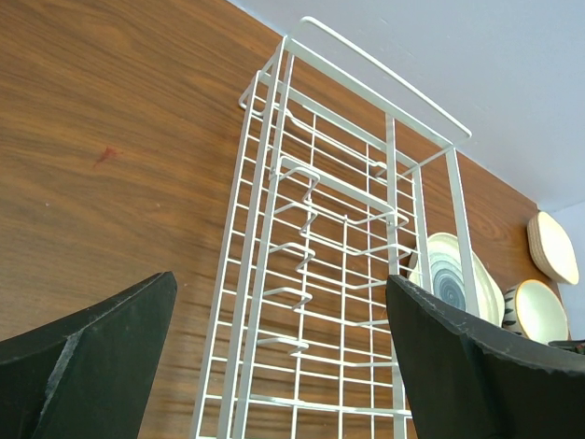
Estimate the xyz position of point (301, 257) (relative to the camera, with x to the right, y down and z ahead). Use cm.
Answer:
(1.1, 4.2, 40.6)

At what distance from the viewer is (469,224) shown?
63.8 cm

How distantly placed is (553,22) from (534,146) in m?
0.27

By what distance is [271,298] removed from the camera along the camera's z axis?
366 mm

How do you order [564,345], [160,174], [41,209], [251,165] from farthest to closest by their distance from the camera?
[564,345]
[251,165]
[160,174]
[41,209]

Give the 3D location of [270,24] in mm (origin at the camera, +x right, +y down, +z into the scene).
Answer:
(-32, -278, 519)

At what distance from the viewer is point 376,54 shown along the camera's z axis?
0.55 m

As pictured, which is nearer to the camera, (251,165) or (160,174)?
(160,174)

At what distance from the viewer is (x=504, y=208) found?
2.423 feet

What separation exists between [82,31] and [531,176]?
32.99 inches

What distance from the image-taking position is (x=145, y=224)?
32.3 centimetres

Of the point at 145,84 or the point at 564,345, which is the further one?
the point at 564,345

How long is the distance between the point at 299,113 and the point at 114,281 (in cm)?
31.4

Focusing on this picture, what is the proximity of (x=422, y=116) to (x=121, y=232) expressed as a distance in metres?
0.55

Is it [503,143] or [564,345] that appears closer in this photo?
[564,345]

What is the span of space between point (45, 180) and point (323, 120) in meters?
0.34

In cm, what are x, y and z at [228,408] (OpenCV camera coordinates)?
(-4.0, 11.8, 22.5)

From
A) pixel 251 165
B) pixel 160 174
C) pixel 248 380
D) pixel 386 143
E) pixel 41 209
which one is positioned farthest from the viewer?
pixel 386 143

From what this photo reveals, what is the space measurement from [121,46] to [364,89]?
0.843 ft

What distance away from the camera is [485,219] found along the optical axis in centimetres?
67.5

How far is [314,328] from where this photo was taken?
382 millimetres

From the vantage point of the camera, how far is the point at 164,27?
41.4 centimetres

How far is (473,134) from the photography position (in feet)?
2.23
